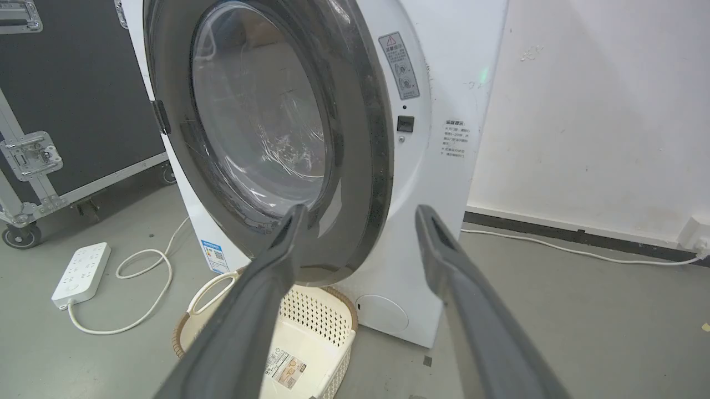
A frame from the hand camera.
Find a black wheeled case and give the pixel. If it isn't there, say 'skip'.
(67, 83)
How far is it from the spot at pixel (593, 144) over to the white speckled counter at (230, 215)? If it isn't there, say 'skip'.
skip
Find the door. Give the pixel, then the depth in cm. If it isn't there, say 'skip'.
(361, 138), 24.6 centimeters
